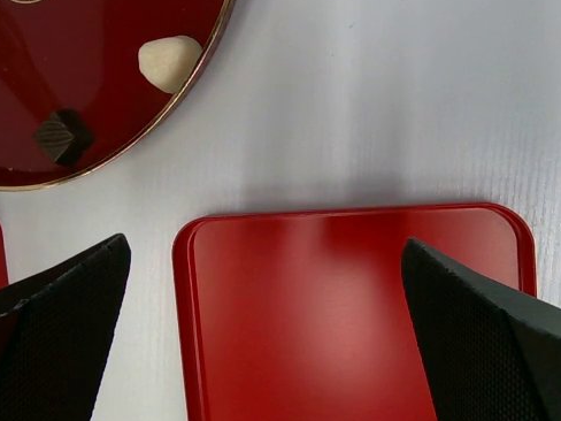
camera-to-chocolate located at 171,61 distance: 23 centimetres
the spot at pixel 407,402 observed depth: 24 centimetres
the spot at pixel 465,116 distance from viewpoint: 22 centimetres
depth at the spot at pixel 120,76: 26 centimetres
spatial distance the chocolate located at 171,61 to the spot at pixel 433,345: 19 centimetres
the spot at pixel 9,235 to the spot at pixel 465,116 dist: 29 centimetres
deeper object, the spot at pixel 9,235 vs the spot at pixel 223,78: the spot at pixel 9,235
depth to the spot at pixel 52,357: 10 centimetres
